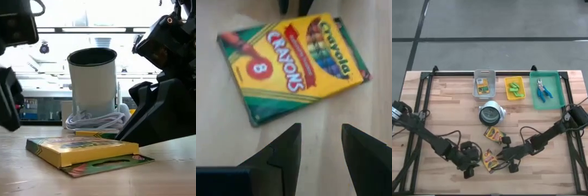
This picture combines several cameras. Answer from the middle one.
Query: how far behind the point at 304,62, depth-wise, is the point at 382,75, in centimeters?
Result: about 3.4 centimetres
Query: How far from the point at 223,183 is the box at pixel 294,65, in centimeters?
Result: about 10.6 centimetres
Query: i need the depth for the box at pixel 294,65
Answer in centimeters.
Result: about 13.3 centimetres
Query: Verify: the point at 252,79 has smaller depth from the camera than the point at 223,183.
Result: no
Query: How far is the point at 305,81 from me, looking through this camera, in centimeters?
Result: about 13.2 centimetres
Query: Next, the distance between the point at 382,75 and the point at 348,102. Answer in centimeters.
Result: about 5.2 centimetres
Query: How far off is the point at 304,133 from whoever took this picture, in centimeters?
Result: about 13.4 centimetres
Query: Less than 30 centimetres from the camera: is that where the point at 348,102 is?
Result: yes
